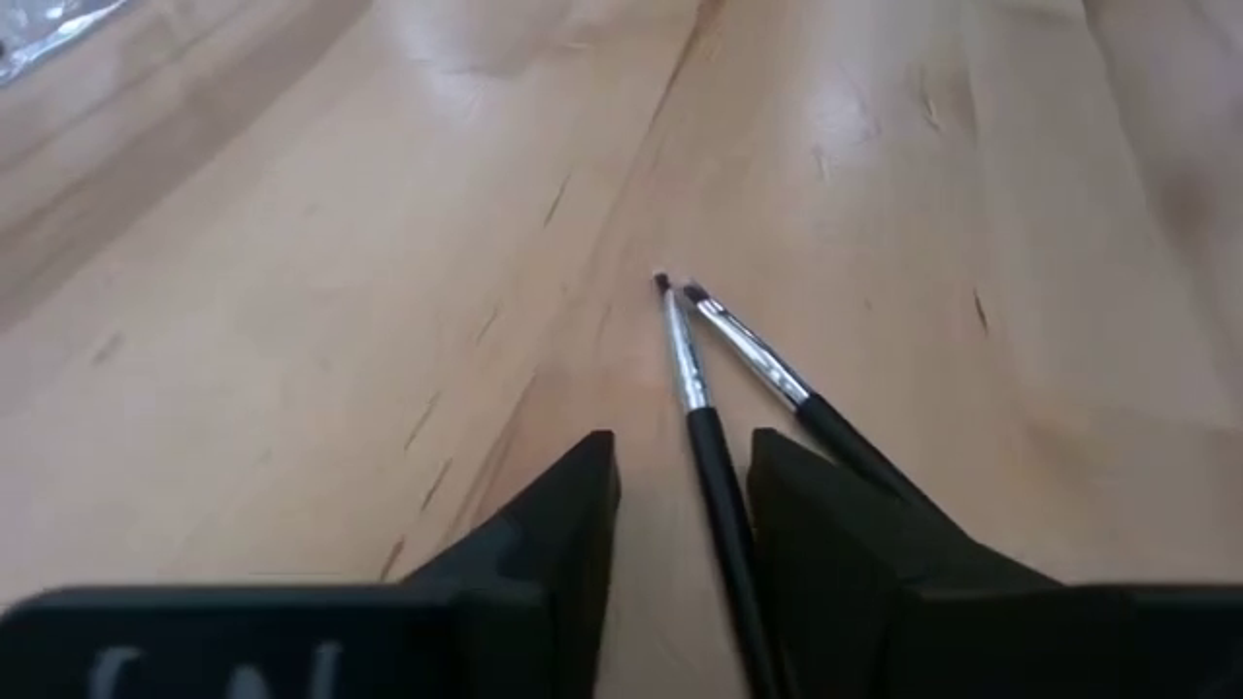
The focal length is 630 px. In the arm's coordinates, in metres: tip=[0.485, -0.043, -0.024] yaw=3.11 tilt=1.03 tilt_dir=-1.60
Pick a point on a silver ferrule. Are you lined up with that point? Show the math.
Silver ferrule: pixel (692, 387)
Spot straight below the gripper: (684, 465)
Gap right in the picture ≈ 0.000 m
Gap up in the picture ≈ 0.002 m
Picture right, in the arm's axes = (cos(yaw), sin(yaw)) = (cos(3.11), sin(3.11)) = (-1.000, 0.032)
Picture up, in the arm's axes = (-sin(yaw), cos(yaw)) = (-0.032, -1.000)
Move = gap right · picture right + gap up · picture up = 0.000 · (-1.000, 0.032) + 0.002 · (-0.032, -1.000) = (0.000, -0.002) m
Target = tip + move = (0.485, -0.043) + (0.000, -0.002) = (0.485, -0.045) m
Distance to move = √(0.000² + (-0.002)²) = 0.002 m
Lined up (within 0.02 m)? 0.002 < 0.02, so yes
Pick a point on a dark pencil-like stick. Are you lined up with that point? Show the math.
Dark pencil-like stick: pixel (713, 466)
Spot straight below the gripper: (684, 465)
Gap right in the picture ≈ 0.002 m
Gap up in the picture ≈ -0.011 m
Picture right, in the arm's axes = (cos(yaw), sin(yaw)) = (cos(3.11), sin(3.11)) = (-1.000, 0.032)
Picture up, in the arm's axes = (-sin(yaw), cos(yaw)) = (-0.032, -1.000)
Move = gap right · picture right + gap up · picture up = 0.002 · (-1.000, 0.032) + (-0.011) · (-0.032, -1.000) = (-0.002, 0.011) m
Target = tip + move = (0.485, -0.043) + (-0.002, 0.011) = (0.483, -0.032) m
Distance to move = √((-0.002)² + 0.011²) = 0.011 m
Lined up (within 0.02 m)? 0.011 < 0.02, so yes
